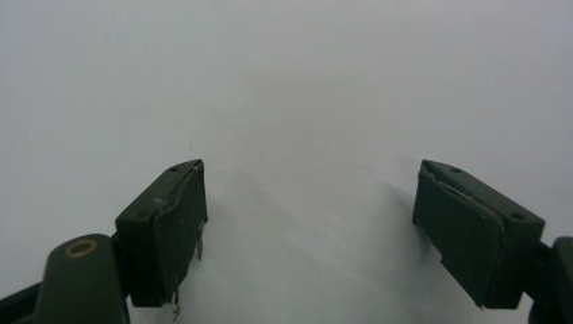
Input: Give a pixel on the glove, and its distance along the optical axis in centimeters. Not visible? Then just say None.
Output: None
